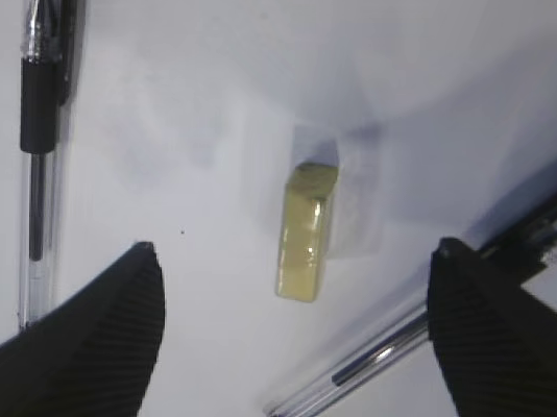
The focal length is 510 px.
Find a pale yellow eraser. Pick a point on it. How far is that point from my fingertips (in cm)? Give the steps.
Where the fingertips would meet: at (292, 254), depth ≈ 12.1 cm
Pale yellow eraser: at (308, 198), depth ≈ 13.1 cm
Forward = object depth - fingertip depth = 13.1 - 12.1 = 1.0 cm
Right of the fingertips ≈ 0.4 cm
Down from the fingertips ≈ -1.2 cm
Distance = √(forward² + right² + down²) = √(1.0² + 0.4² + (-1.2)²) = 1.6 cm
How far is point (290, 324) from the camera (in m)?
0.171
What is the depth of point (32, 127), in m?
0.160
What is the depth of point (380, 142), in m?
0.143
